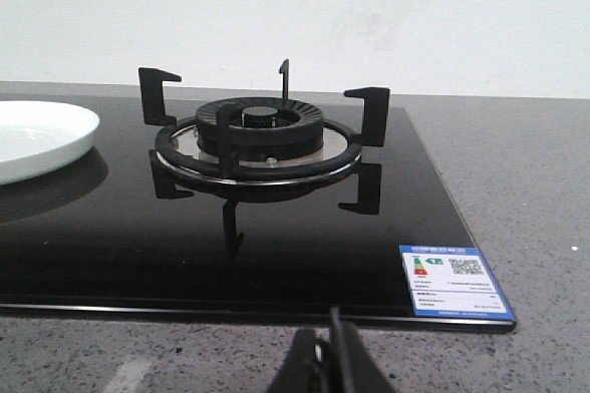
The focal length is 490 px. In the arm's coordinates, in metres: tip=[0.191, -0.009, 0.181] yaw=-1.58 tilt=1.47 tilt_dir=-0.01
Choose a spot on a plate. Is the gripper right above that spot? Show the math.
Plate: pixel (45, 135)
Where the gripper would land: below the image
Offset right in the image ≈ -0.243 m
Offset up in the image ≈ 0.338 m
Image right, in the arm's axes = (cos(yaw), sin(yaw)) = (cos(-1.58), sin(-1.58)) = (-0.009, -1.000)
Image up, in the arm's axes = (-sin(yaw), cos(yaw)) = (1.000, -0.009)
Move = offset right × image right + offset up × image up = -0.243 × (-0.009, -1.000) + 0.338 × (1.000, -0.009) = (0.340, 0.240) m
Goal = tip + move = (0.191, -0.009) + (0.340, 0.240) = (0.531, 0.231) m
Length of the move = √(0.340² + 0.240²) = 0.416 m
Lined up (within 0.02 m)? 0.416 ≥ 0.02, so no
